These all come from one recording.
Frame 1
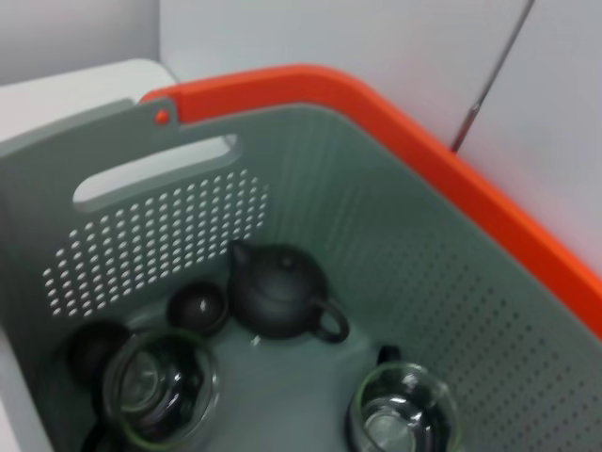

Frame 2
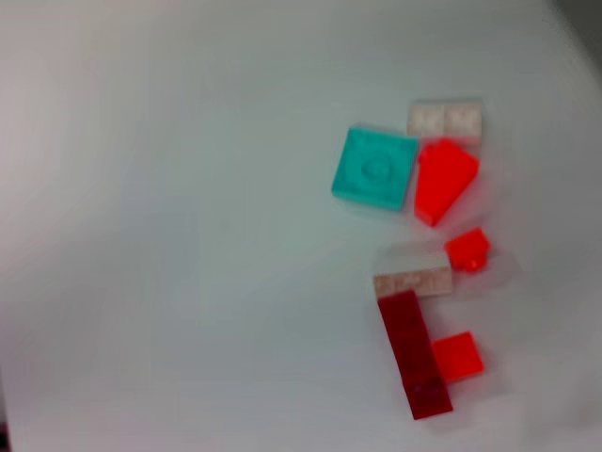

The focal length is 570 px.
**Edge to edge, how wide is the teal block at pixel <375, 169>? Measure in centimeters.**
I'd estimate 3.1 centimeters.

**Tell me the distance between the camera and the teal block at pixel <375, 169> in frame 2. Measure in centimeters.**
Close to 24.7 centimeters.

